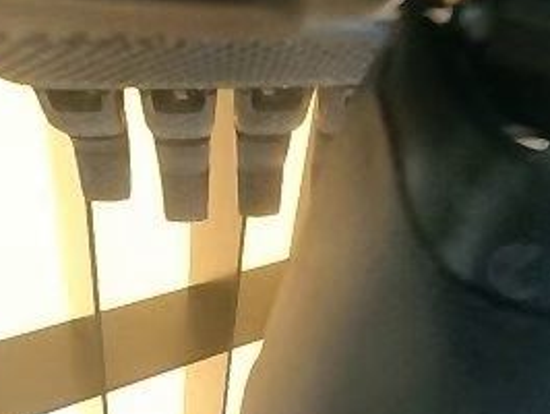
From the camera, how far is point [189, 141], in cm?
13.7 centimeters

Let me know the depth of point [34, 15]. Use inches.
2.5 inches

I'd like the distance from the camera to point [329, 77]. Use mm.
80 millimeters

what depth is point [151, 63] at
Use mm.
78 millimeters

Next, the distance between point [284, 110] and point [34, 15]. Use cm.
5.8 centimeters

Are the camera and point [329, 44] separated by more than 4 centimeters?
Yes

